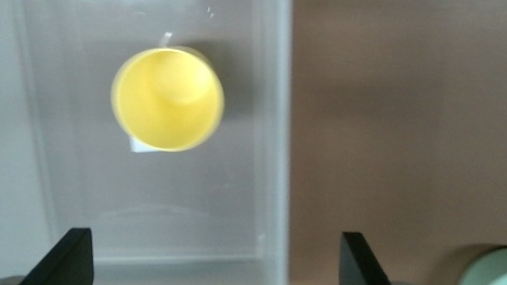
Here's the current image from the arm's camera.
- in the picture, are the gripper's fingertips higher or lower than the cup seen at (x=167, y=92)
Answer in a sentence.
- The gripper's fingertips are lower in the picture.
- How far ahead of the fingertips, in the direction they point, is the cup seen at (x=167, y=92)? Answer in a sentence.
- In the pointing direction, the distance still to close between the jaws and the cup seen at (x=167, y=92) is 223 millimeters.
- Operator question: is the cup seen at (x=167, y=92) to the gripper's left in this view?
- yep
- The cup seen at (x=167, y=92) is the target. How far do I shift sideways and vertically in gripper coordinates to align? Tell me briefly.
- Move the gripper 60 millimeters left and 47 millimeters up.
